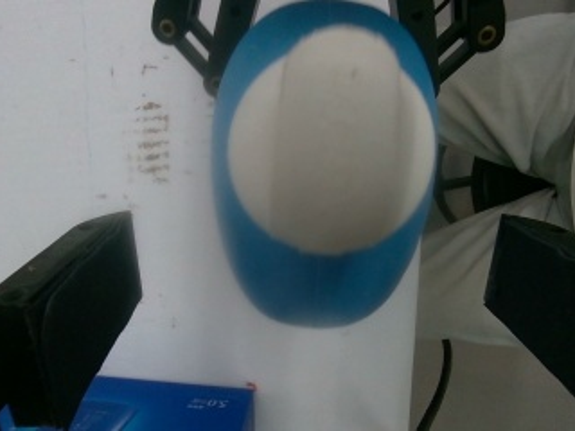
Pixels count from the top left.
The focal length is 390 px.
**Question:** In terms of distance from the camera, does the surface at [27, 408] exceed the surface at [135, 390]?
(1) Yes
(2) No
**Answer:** (2)

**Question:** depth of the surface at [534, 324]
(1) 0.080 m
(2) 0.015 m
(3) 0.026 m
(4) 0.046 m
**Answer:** (1)

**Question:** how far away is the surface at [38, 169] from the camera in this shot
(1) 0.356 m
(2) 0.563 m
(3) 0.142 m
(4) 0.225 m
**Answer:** (1)

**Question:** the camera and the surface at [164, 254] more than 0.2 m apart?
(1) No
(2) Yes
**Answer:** (2)

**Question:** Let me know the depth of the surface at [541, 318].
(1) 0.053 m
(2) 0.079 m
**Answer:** (2)

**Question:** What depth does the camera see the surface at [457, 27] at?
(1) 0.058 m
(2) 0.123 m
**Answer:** (2)

